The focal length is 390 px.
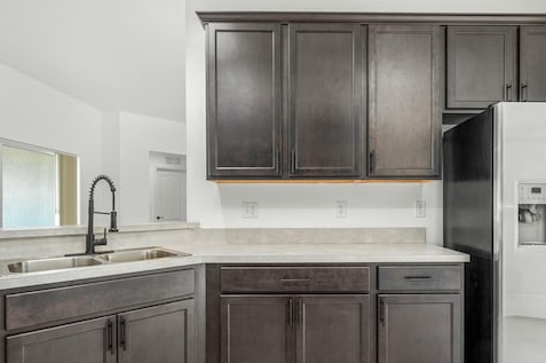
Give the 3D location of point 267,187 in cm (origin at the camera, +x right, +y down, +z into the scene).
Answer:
(-4, 5, 292)

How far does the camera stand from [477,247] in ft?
7.15

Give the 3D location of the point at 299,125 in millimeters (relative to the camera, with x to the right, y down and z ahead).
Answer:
(176, -360, 2551)

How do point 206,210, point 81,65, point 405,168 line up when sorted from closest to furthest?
point 405,168
point 206,210
point 81,65

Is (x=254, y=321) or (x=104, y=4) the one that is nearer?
(x=254, y=321)

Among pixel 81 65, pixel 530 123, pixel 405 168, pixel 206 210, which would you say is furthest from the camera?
pixel 81 65

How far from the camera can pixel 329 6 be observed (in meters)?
2.94

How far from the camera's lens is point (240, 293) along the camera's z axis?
2254 millimetres

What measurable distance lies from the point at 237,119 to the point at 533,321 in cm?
208

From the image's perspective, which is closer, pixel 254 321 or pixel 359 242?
pixel 254 321

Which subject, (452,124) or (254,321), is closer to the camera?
(254,321)

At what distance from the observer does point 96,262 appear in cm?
232

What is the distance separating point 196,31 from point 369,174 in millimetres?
1669

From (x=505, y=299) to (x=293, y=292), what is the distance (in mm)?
1151

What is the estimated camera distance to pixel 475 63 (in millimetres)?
2498

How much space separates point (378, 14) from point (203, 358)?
7.79 feet

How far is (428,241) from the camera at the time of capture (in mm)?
2803

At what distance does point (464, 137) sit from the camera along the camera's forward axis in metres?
2.39

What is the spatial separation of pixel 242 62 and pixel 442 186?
167 cm

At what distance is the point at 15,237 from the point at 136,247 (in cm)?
67

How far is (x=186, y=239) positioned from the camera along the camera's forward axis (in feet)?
9.39

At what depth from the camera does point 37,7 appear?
3.24 m

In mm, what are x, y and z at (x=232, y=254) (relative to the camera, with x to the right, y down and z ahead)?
(-230, 431, 2287)
